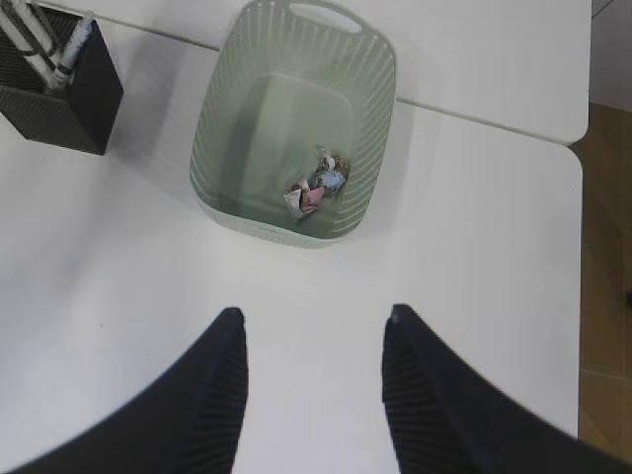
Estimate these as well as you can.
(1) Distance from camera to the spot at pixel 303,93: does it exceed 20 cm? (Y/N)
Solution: Y
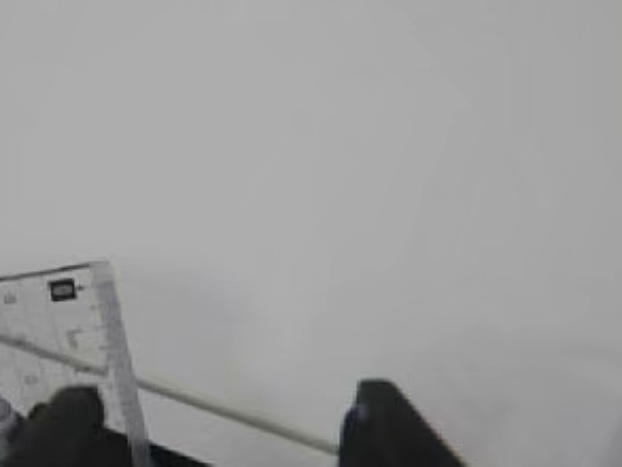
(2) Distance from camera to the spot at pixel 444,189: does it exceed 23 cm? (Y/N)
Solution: Y
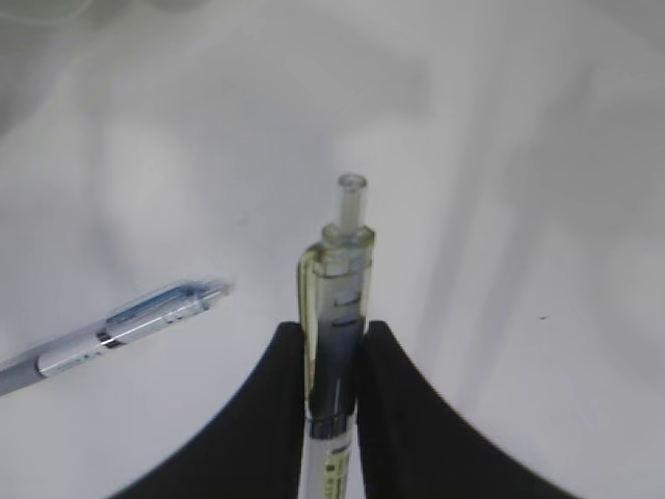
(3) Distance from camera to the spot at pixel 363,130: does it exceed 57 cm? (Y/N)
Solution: N
